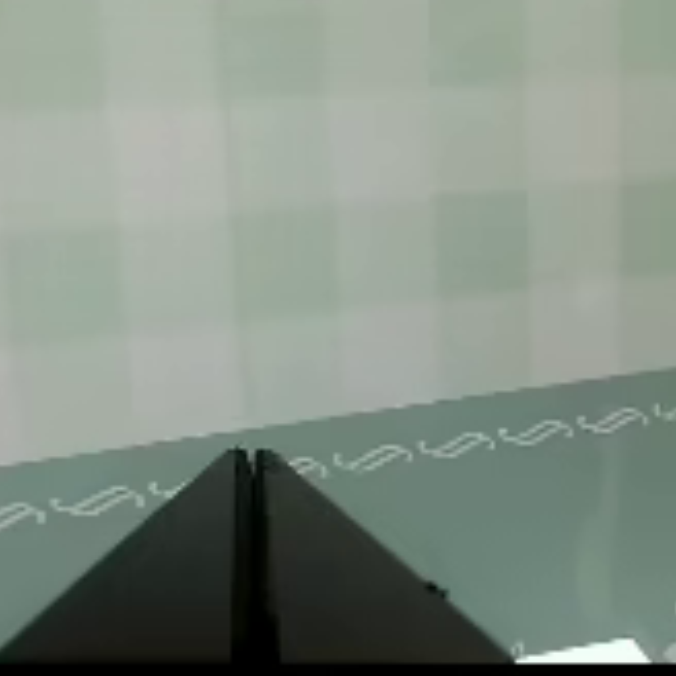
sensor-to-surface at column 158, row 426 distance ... 35 centimetres.
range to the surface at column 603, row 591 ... 42 centimetres.
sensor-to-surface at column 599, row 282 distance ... 40 centimetres.
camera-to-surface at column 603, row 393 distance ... 41 centimetres.
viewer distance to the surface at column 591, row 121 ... 39 centimetres.
